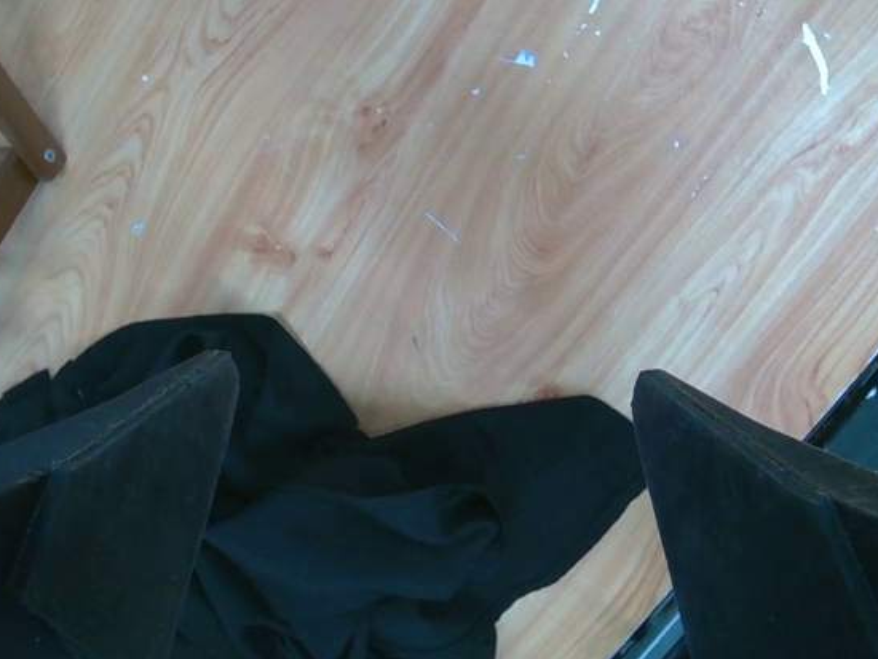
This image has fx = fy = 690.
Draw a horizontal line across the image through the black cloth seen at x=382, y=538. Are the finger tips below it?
No.
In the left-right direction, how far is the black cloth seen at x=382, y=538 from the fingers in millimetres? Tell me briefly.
Close to 24 mm to the left.
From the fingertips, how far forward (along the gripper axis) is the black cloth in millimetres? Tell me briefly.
31 mm.
